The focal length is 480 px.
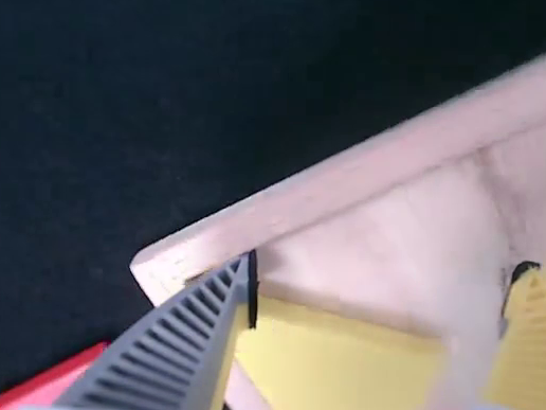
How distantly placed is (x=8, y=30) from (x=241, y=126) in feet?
0.166

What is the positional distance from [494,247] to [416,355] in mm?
35

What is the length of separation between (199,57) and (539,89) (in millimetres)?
72

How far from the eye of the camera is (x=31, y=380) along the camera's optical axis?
0.129 m

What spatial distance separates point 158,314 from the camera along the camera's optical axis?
98mm

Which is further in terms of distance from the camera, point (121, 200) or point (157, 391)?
point (121, 200)

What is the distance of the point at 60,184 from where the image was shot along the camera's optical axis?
0.110 m

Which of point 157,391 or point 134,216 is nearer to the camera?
point 157,391

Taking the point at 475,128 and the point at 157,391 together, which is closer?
the point at 157,391

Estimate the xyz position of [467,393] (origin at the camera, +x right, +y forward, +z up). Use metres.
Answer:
(0.054, 0.135, -0.052)

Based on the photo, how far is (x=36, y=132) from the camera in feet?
0.346

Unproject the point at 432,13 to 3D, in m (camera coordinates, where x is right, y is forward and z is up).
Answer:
(0.032, 0.097, 0.039)

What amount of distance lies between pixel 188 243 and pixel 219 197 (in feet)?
0.043

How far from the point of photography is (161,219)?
113 mm

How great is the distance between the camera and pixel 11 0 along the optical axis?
9.5 cm

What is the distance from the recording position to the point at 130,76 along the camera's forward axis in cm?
10.1

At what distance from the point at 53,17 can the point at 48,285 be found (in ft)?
0.205

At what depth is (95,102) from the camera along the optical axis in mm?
103

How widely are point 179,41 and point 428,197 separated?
2.59 inches

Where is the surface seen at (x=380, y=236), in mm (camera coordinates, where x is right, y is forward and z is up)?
(26, 117, -8)

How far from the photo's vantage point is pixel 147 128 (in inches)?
4.12
